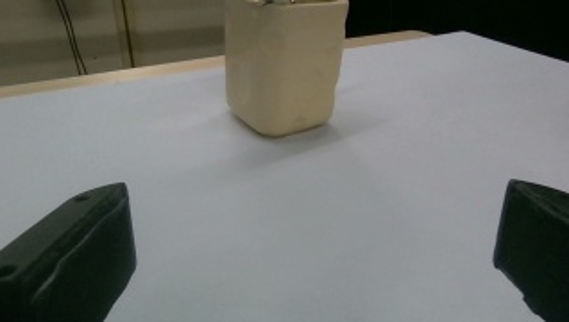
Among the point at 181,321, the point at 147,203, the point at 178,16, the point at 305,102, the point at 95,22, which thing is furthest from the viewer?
the point at 178,16

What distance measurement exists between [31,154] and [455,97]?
419mm

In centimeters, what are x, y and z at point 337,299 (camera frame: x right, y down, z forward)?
(2.7, 7.1, 19.8)

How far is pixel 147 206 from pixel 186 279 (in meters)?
0.07

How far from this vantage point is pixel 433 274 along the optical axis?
0.22 m

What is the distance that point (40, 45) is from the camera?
1255mm

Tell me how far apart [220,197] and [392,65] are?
1.167 feet

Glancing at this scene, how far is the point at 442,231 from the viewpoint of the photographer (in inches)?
9.79

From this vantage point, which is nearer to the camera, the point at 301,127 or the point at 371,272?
the point at 371,272

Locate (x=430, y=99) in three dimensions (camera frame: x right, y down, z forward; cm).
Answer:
(16.1, -6.8, 43.3)

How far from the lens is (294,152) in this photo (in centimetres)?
31.8

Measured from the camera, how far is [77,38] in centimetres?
131.9

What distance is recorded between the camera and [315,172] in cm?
29.6

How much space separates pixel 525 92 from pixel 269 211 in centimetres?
38.9

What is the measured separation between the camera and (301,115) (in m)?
0.33

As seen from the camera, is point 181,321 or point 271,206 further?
point 271,206

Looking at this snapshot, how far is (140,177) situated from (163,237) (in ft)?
0.22

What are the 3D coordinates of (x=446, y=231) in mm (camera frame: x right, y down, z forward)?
(103, 45, 249)

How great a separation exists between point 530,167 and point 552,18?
90.8cm

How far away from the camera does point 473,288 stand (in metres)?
0.21

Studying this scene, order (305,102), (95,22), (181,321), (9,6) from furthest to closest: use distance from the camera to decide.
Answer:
(95,22) → (9,6) → (305,102) → (181,321)

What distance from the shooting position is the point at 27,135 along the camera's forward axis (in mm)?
315

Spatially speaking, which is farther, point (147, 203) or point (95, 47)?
point (95, 47)
